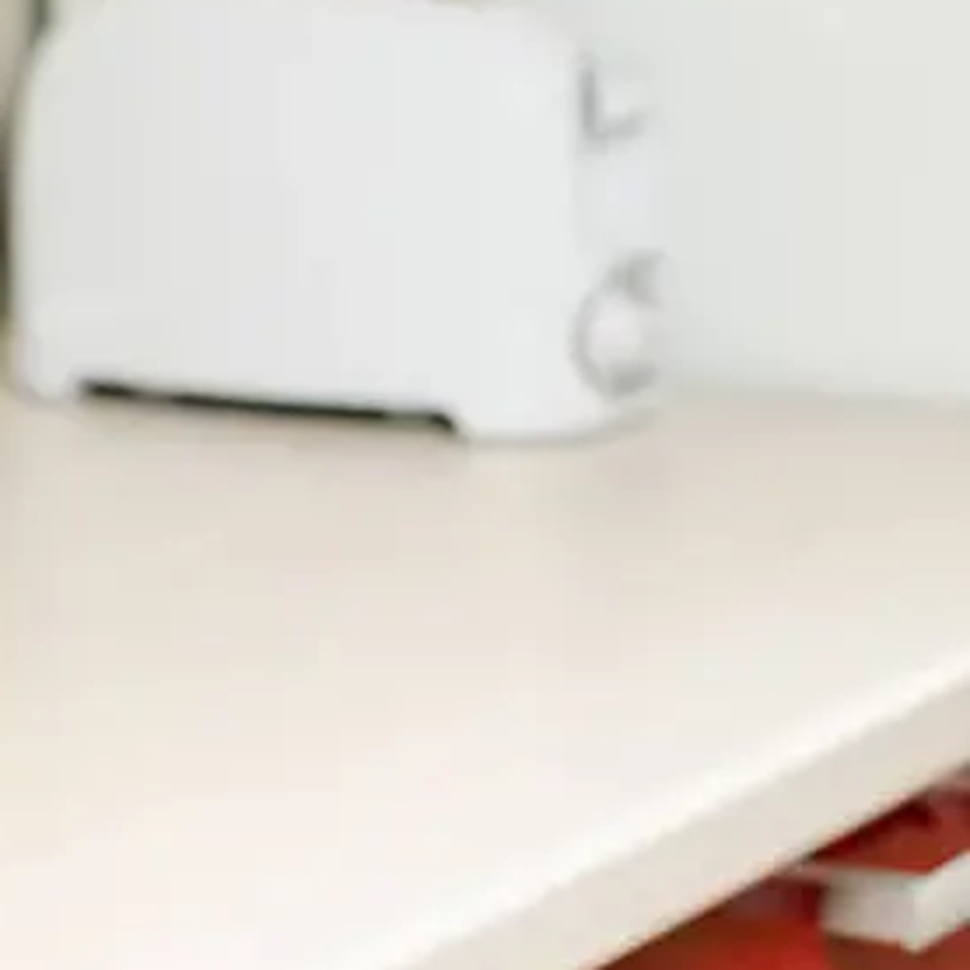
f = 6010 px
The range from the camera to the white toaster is 217cm.
